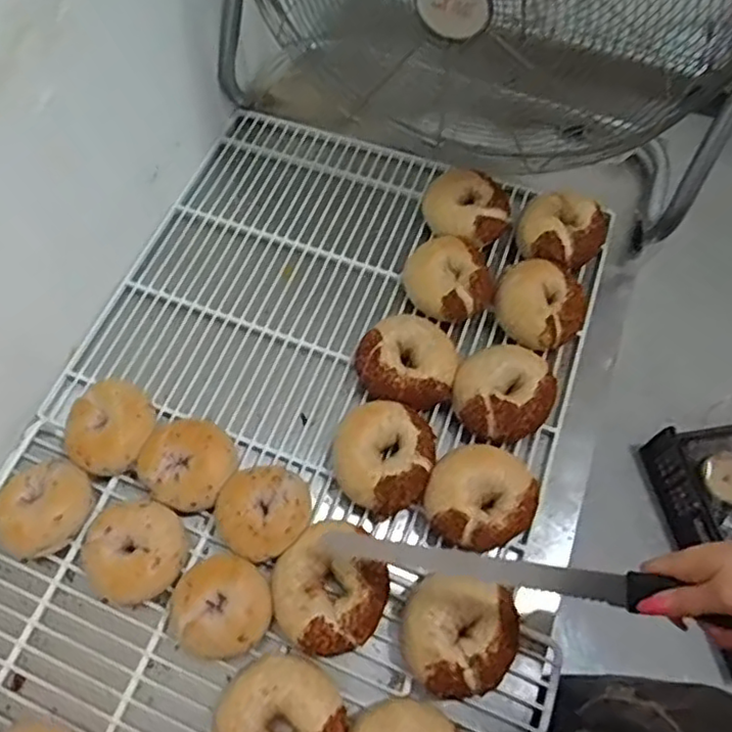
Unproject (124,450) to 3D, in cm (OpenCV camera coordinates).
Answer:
(-25.2, 8.7, 67.4)

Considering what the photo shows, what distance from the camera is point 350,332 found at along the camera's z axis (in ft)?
2.591

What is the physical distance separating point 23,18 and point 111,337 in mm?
371

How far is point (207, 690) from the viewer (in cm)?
62.8

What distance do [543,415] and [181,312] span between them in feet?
1.435

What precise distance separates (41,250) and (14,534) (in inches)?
11.09

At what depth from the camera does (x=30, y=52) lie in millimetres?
528

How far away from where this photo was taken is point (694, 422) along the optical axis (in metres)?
1.514

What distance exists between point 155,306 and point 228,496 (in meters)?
0.284

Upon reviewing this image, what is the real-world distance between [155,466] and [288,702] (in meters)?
0.255

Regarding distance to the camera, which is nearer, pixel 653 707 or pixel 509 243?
pixel 653 707

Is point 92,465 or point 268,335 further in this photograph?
point 268,335

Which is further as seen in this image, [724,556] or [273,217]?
[273,217]

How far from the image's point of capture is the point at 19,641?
0.633m

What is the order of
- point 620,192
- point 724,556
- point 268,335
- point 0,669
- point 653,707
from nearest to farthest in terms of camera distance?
1. point 724,556
2. point 653,707
3. point 0,669
4. point 268,335
5. point 620,192

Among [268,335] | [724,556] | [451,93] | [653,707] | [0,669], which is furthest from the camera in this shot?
[451,93]

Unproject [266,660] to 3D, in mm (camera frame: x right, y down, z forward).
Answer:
(-92, 268, 608)

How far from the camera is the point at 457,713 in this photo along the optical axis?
2.043 feet

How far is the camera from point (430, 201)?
0.801 metres

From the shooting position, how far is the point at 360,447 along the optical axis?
2.243 feet

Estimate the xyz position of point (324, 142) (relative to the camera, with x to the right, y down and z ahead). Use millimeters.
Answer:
(-59, -315, 904)

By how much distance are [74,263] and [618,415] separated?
1.248 m

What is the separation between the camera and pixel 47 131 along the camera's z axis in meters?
0.584
